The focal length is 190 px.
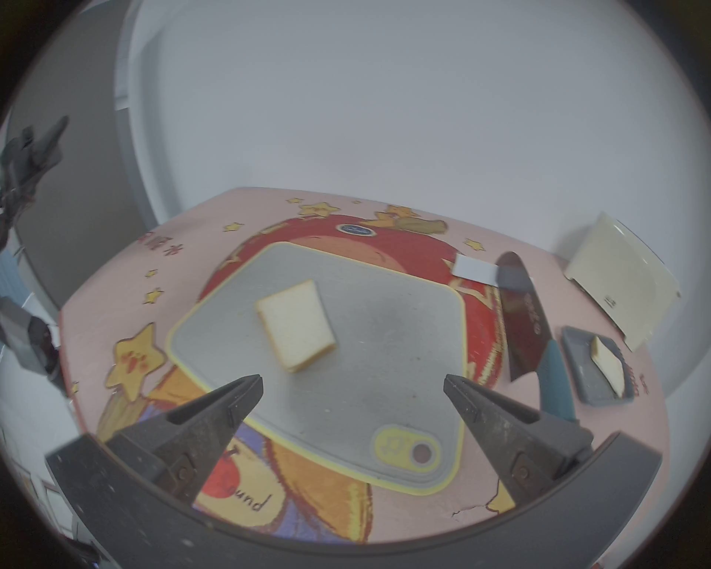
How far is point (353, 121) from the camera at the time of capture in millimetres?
384

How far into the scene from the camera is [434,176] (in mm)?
367

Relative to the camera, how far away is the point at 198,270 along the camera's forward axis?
26.7cm

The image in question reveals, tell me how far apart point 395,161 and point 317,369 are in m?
0.45

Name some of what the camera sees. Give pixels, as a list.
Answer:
- knife (527, 326)
- small grey plate (577, 356)

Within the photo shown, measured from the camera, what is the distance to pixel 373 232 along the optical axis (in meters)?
0.36

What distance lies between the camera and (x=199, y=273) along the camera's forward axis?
26.1 cm

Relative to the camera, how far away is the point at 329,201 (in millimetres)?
501

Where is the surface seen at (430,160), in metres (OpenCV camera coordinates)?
(0.162, -0.265, 0.352)

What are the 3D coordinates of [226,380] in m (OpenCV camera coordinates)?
(-0.117, 0.088, 0.145)

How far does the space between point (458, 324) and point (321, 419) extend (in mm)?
167

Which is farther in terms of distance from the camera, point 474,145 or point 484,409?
point 474,145

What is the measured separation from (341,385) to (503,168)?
447mm

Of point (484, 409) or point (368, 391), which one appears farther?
point (368, 391)

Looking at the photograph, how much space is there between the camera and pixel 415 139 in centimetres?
34.1

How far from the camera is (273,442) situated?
11.2cm

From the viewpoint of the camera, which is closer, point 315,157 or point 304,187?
point 315,157

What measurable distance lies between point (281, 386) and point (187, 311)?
0.576 feet
